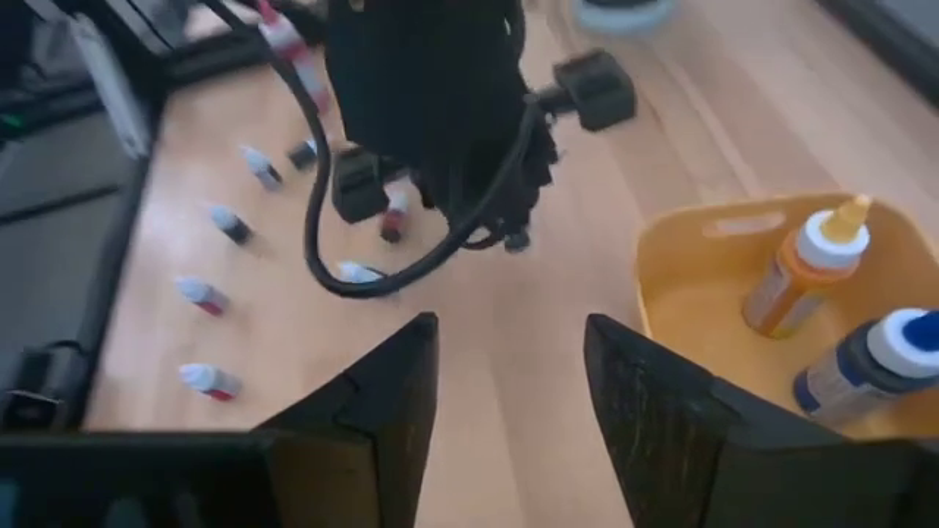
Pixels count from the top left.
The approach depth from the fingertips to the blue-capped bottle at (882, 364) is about 3.3 inches.
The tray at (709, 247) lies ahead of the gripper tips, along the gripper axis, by 7.3 inches.
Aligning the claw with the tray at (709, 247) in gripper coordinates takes 5.6 inches right and 1.6 inches down.
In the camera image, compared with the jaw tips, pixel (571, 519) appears lower.
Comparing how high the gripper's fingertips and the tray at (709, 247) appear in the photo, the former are lower.
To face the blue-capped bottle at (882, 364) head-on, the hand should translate 6.9 inches right and 2.4 inches down.
